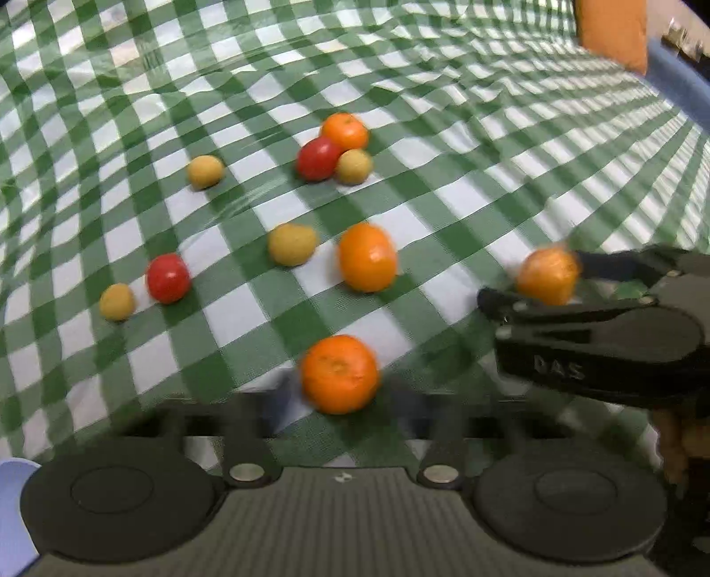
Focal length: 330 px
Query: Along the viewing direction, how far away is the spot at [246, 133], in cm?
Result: Approximately 26.6cm.
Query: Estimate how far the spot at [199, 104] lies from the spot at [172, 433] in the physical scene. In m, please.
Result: Approximately 0.349m.
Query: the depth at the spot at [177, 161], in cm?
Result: Approximately 25.1cm.
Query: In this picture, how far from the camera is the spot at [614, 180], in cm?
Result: Approximately 25.0cm.
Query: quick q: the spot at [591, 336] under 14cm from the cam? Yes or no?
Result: Yes.
